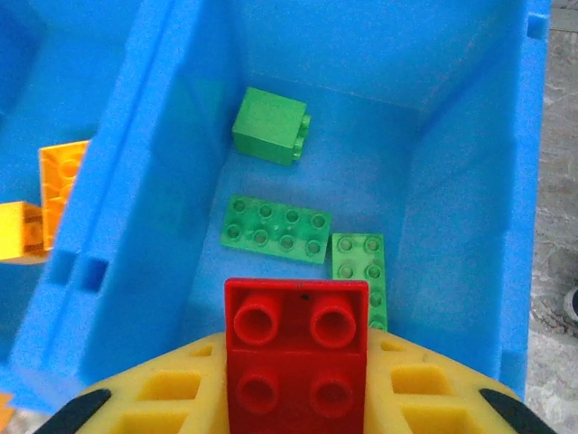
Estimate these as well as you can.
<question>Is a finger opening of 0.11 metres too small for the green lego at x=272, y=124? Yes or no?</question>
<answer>No.</answer>
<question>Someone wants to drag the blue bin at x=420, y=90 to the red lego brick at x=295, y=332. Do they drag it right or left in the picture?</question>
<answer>Left.</answer>
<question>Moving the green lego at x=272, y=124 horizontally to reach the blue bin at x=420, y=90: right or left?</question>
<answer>Right.</answer>
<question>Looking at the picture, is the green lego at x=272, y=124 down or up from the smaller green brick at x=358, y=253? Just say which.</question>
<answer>Up.</answer>
